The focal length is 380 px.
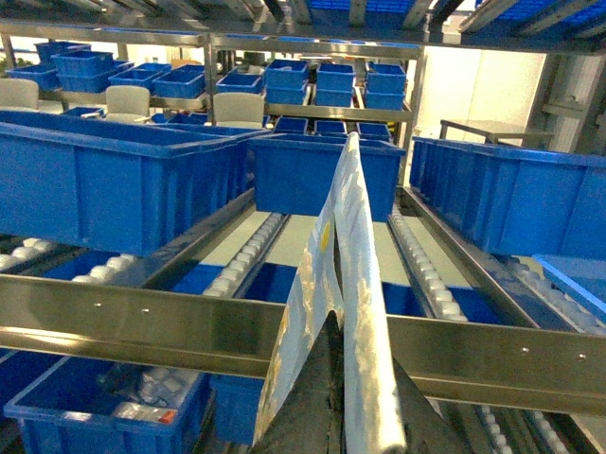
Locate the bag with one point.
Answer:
(348,236)

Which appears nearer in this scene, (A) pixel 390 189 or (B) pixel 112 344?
(B) pixel 112 344

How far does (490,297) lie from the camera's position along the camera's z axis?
53.6 cm

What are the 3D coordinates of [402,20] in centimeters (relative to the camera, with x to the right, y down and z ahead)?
(24.3, -59.2, 103.6)

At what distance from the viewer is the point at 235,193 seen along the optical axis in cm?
87.3

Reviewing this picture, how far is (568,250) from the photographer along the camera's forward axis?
23.73 inches

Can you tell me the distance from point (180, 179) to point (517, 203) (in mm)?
515

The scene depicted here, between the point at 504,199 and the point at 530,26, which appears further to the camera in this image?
the point at 530,26

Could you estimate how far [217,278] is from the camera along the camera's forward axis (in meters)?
0.543

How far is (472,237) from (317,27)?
0.751 m

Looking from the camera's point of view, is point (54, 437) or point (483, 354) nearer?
point (483, 354)

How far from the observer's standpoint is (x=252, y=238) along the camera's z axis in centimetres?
72.4

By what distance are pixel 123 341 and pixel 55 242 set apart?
253 mm

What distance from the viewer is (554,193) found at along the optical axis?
0.572 metres

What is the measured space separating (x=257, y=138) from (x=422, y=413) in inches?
32.04

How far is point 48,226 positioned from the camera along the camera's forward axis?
1.896ft

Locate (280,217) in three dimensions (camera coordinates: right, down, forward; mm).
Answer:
(-76, -43, 873)

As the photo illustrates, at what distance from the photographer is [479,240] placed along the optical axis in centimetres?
67.1
